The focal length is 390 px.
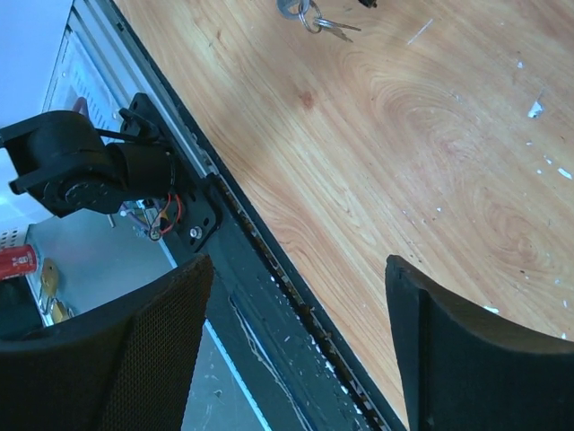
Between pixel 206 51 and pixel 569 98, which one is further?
pixel 206 51

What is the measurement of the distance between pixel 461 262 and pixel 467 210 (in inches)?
1.45

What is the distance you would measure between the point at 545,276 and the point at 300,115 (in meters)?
0.221

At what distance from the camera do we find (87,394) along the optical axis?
0.069 metres

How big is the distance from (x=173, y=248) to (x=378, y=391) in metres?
0.285

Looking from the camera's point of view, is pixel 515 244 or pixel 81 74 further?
pixel 81 74

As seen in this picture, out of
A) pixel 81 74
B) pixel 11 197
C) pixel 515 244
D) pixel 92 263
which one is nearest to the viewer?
pixel 515 244

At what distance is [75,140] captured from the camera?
1.138 ft

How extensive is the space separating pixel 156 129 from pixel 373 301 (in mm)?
311

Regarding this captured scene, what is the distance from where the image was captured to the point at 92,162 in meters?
0.346

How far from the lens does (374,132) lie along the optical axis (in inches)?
11.44

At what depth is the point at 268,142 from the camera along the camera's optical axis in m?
0.362

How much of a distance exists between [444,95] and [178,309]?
22.5 centimetres

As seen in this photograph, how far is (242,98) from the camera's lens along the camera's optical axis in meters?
0.376

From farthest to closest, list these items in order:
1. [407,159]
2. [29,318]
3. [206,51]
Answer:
[29,318], [206,51], [407,159]

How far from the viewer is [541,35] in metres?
0.214

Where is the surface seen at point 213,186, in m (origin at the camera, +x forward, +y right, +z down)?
(0.418, -0.077, -0.031)

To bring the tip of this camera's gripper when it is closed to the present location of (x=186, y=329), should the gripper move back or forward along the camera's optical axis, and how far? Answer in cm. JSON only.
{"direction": "back", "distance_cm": 3.1}

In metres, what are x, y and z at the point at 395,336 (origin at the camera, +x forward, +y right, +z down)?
(0.127, 0.036, 0.040)

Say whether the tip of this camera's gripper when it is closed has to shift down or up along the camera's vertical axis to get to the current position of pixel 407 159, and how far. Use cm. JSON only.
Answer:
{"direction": "up", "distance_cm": 6.0}

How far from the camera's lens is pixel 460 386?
0.230 ft

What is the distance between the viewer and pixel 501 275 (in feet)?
0.802

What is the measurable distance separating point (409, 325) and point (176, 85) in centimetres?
40.8

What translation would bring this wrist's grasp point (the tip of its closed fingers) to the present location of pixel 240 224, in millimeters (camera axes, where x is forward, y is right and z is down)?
(255, -52, -10)

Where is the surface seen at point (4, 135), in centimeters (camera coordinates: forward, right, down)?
(33.5, -23.3, -6.7)

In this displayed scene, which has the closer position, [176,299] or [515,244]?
[176,299]

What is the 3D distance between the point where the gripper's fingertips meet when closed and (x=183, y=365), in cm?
5.5
